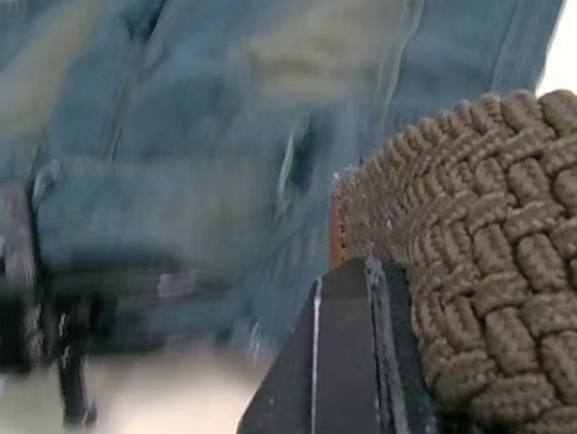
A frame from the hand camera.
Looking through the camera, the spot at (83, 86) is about 44.1 cm away.
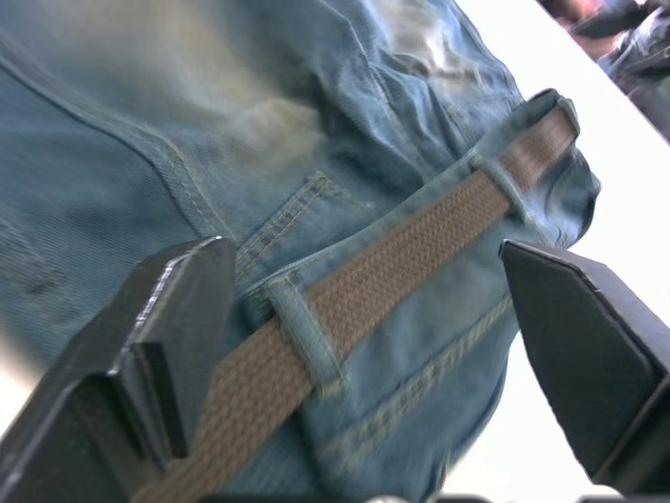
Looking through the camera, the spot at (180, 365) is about 6.6 cm away.
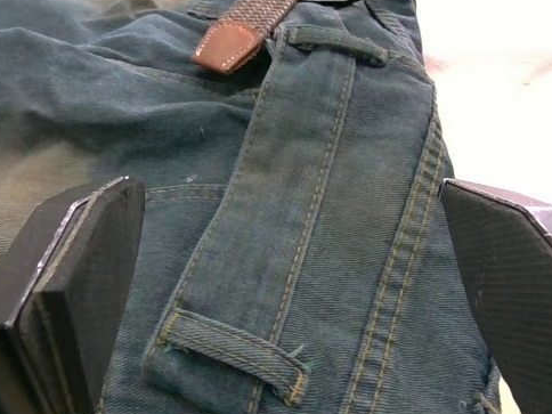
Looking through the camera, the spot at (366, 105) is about 22.9 cm away.
